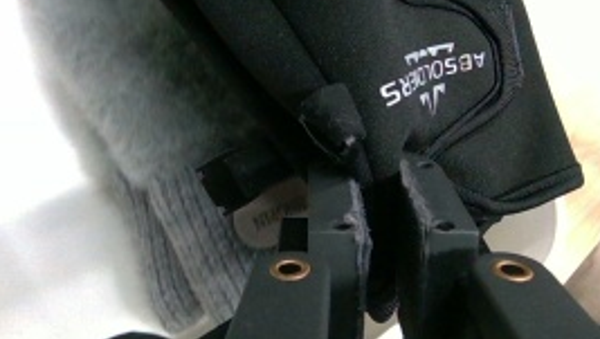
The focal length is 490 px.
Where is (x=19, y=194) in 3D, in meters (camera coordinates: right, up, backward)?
(-0.102, -0.009, -0.183)

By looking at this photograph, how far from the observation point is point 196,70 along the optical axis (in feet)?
0.53

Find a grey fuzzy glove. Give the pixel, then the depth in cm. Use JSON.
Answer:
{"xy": [108, 84], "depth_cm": 15.8}

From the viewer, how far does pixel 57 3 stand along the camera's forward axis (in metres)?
0.17

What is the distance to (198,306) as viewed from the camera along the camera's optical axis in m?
0.19

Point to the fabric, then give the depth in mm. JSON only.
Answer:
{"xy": [380, 230], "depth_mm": 100}

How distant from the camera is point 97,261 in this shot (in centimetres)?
18.8

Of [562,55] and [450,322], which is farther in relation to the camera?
[562,55]

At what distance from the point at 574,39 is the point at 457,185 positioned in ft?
1.32

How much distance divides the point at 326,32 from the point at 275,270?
4.6 cm

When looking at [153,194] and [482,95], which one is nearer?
[482,95]

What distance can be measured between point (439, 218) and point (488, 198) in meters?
0.06

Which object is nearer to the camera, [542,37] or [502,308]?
[502,308]

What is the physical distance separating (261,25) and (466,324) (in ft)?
0.20

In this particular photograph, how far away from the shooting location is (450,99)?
0.379ft

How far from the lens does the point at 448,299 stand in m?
0.08

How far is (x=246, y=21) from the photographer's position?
8.8 centimetres

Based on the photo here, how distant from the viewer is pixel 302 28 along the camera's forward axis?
90 mm

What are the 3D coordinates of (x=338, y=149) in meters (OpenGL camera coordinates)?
(0.007, 0.004, -0.091)
